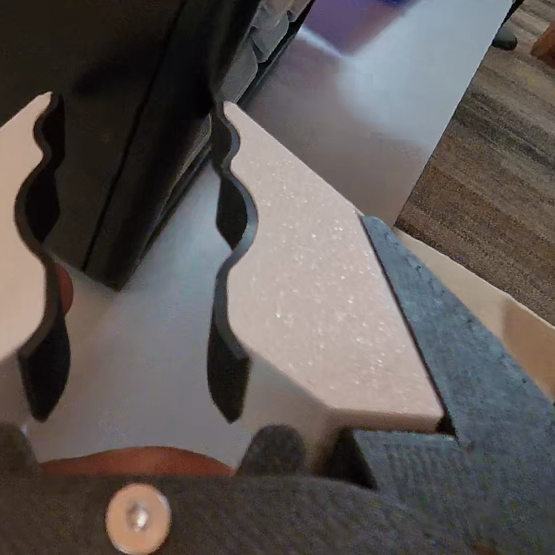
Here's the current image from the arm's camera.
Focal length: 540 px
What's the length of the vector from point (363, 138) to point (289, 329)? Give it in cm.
Approximately 29.7 centimetres
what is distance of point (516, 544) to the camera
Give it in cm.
Approximately 6.6 centimetres
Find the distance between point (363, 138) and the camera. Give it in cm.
Approximately 35.5 centimetres
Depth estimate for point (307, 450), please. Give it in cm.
Approximately 7.4 centimetres
